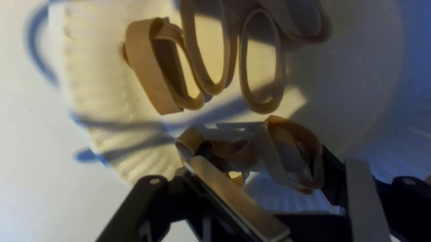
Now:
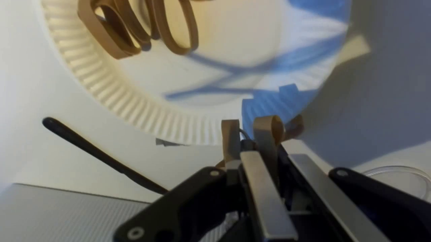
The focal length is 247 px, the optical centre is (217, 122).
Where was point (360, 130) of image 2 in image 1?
out of view
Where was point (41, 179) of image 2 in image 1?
out of view
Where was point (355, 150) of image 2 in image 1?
out of view
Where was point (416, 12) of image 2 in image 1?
out of view
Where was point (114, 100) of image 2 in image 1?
hidden
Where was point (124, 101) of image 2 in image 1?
hidden
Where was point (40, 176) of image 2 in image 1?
out of view
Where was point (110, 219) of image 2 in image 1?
out of view
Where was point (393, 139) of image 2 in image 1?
out of view
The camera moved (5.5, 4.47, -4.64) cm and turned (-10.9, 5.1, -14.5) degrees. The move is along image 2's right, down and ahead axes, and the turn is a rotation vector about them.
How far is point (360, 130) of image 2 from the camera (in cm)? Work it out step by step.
Same point in image 1: out of view, so can't triangulate
Depth: about 23.9 cm
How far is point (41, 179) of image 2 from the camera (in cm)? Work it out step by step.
Same point in image 1: out of view, so can't triangulate
Depth: about 38.5 cm
